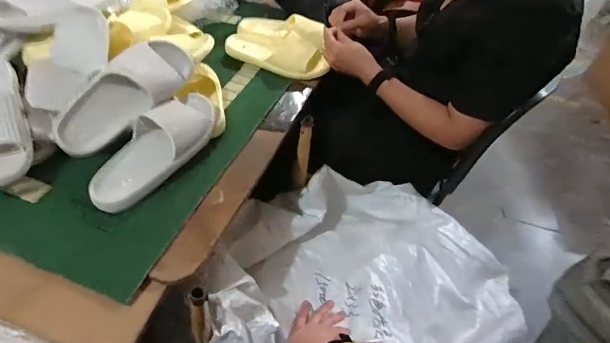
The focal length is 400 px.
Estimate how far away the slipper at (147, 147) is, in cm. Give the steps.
Edges: (90, 200), (209, 100)
True span across the line of sight ≈ 25.8 cm
Span in pixels = sqrt((209 - 90)^2 + (200 - 100)^2) = 155 px
Depth = focal length * true span / span in pixels = 400 * 25.8 / 155 = 66.6 cm
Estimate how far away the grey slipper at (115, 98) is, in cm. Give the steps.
Edges: (56, 143), (182, 49)
True span across the line of sight ≈ 27.3 cm
Span in pixels = sqrt((182 - 56)^2 + (143 - 49)^2) = 157 px
Depth = focal length * true span / span in pixels = 400 * 27.3 / 157 = 69.6 cm
